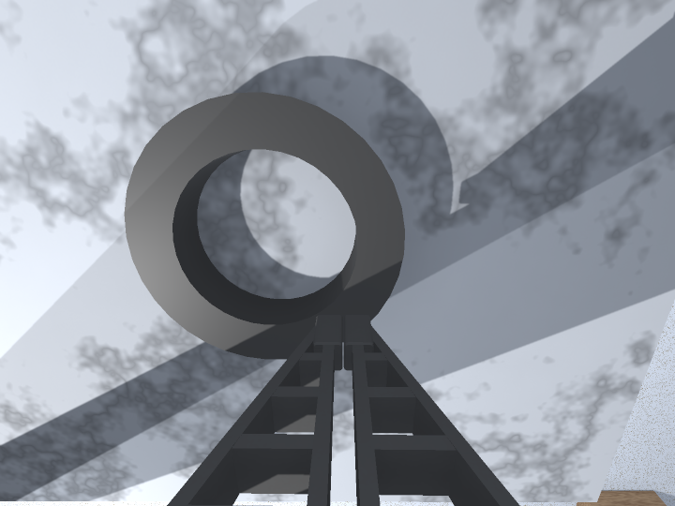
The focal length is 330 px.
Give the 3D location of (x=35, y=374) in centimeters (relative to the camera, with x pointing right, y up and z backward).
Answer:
(-17.6, -7.1, -19.1)

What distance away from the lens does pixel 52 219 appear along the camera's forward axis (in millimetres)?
158

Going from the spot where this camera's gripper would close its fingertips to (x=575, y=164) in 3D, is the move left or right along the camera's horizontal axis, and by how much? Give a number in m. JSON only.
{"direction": "right", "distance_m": 0.103}

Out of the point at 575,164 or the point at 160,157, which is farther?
the point at 575,164

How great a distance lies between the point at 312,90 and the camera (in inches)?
5.36

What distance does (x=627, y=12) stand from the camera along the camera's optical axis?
0.410 ft

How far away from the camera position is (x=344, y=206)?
0.503 feet

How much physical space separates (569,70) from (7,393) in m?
0.337

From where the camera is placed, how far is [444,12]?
12.6cm

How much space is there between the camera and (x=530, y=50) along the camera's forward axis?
130mm

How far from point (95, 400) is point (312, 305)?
154 millimetres

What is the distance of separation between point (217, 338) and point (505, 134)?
6.18 inches

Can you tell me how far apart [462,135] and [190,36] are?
118 millimetres

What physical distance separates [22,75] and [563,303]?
26.8 cm

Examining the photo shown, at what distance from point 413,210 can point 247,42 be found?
9.8 centimetres

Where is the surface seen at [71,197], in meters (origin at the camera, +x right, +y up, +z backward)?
(-0.124, 0.026, -0.154)

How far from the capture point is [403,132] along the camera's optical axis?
0.464 ft

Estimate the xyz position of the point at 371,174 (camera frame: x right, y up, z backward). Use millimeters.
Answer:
(13, 30, -124)

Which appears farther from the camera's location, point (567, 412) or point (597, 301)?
point (567, 412)

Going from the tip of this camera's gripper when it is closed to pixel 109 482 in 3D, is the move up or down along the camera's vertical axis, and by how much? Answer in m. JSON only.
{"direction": "down", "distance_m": 0.131}

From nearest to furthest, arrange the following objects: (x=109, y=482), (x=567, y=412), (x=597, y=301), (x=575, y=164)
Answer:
1. (x=575, y=164)
2. (x=597, y=301)
3. (x=567, y=412)
4. (x=109, y=482)

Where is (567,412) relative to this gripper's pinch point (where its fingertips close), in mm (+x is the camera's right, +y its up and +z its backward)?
(135, -70, -87)

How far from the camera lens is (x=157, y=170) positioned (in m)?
0.125

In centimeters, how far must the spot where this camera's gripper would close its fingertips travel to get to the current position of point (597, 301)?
14.5

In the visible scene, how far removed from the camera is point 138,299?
173 millimetres

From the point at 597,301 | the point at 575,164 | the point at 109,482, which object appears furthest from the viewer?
the point at 109,482
